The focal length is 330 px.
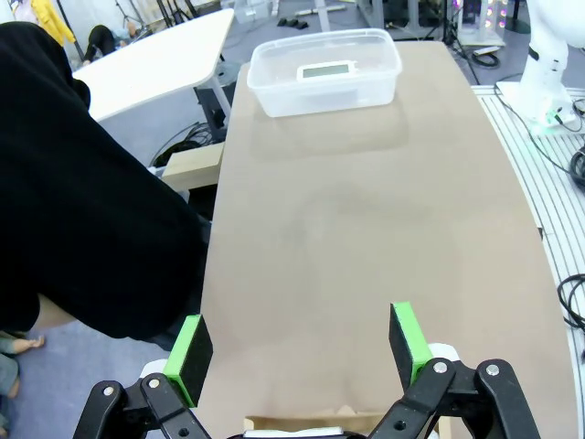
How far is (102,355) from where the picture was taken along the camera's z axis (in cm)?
151.0

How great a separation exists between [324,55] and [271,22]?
2651mm

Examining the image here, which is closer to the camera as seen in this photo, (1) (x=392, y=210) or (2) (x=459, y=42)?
(1) (x=392, y=210)

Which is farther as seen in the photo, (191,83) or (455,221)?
(191,83)

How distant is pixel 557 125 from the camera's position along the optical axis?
2.358ft

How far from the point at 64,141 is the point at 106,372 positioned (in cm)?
155.6

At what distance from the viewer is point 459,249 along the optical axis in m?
0.497

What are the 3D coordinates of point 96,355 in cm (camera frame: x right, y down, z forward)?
(-111.1, 72.5, 151.7)

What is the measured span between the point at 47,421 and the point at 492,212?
7.768 ft

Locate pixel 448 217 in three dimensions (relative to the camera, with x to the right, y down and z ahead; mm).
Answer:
(260, -13, 529)

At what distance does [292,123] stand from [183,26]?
933 mm

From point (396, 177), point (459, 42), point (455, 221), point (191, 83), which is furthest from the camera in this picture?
point (459, 42)

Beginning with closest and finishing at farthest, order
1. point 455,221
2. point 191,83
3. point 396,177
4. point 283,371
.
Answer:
point 283,371 < point 455,221 < point 396,177 < point 191,83

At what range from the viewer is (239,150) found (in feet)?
2.307

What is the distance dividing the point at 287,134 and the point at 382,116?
210 millimetres

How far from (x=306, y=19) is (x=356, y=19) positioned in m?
0.508

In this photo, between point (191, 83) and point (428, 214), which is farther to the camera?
point (191, 83)

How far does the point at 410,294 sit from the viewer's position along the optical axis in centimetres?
47.8

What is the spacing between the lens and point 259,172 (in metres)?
0.660

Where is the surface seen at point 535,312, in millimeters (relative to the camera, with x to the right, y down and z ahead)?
(374, 137, 414)

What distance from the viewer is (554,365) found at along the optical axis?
363mm

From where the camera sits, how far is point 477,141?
0.599 meters

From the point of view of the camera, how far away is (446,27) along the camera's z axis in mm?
1882
